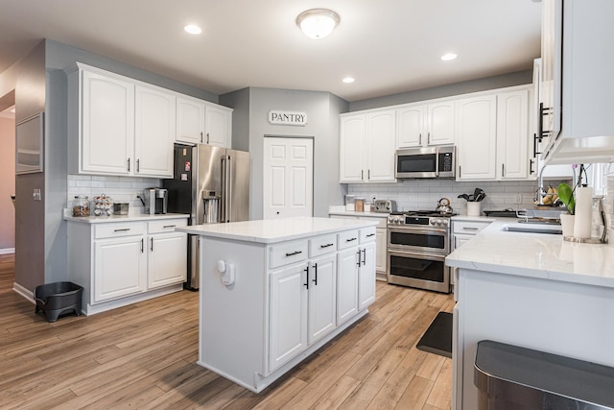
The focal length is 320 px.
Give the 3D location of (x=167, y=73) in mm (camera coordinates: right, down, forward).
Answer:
(-1812, -1706, 4188)

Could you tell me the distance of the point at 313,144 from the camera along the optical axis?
485 cm

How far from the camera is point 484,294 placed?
1.25 metres

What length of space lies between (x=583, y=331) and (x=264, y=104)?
4.37 m

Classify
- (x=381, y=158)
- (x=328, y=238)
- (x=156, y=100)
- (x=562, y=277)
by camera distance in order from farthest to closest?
(x=381, y=158), (x=156, y=100), (x=328, y=238), (x=562, y=277)

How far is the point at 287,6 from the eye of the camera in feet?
8.77

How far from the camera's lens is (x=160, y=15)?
2830 millimetres

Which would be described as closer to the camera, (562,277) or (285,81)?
(562,277)

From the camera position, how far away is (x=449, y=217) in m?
3.95

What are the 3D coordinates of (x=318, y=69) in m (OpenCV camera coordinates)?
(0.15, -1.68, 4.00)

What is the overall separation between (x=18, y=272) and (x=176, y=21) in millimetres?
3395

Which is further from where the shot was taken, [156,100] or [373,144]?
[373,144]

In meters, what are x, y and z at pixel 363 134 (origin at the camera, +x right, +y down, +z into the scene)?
(0.85, -1.06, 4.87)

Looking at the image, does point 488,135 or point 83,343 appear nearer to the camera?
point 83,343

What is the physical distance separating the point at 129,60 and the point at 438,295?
461 centimetres

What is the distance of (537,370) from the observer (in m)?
0.99

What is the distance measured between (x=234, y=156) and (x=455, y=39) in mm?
2862

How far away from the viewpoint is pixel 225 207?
4.18m

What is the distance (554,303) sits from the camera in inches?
44.4

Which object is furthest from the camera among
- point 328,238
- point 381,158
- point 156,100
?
point 381,158

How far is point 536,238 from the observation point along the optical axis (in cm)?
195

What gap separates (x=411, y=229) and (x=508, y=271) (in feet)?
9.98

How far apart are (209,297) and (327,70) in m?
3.10
